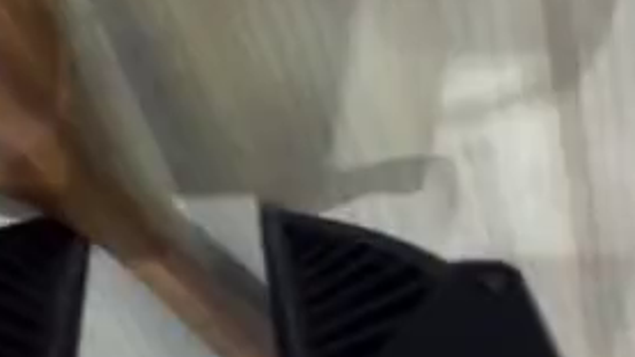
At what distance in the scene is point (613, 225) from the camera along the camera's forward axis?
22.8 cm

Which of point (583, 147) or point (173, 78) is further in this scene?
point (583, 147)

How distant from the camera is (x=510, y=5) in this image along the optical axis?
187 mm

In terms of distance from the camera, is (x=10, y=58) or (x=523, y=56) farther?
(x=523, y=56)

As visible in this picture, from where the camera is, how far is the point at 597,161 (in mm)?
215

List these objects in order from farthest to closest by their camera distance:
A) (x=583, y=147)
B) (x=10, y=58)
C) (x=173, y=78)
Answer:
(x=583, y=147) > (x=173, y=78) > (x=10, y=58)

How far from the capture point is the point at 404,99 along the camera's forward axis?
0.195 metres

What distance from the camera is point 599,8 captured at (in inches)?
7.52

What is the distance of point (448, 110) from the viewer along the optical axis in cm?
19.9

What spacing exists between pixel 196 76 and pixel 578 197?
3.96 inches

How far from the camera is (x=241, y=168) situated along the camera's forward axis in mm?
199

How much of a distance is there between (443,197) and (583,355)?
7.5 cm

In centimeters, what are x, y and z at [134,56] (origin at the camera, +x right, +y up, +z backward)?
(-3.9, 2.7, -17.7)

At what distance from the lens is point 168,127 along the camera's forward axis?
0.189m

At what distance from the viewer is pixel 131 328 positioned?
223 millimetres

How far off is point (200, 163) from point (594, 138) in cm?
9.2

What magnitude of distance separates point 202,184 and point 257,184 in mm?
13

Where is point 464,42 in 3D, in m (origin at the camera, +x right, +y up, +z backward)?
(0.031, 0.030, -0.190)

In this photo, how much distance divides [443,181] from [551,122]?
0.027m

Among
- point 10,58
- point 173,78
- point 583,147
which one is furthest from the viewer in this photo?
point 583,147

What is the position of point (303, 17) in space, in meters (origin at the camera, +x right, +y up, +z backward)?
(-0.003, 0.034, -0.179)
